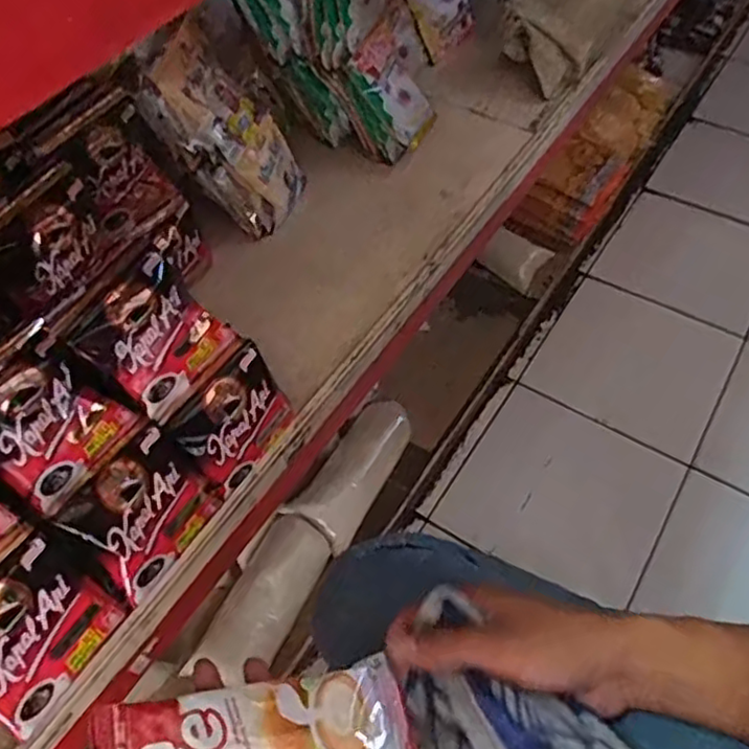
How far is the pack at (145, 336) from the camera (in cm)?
46.7
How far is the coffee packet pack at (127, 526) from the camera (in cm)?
46.2
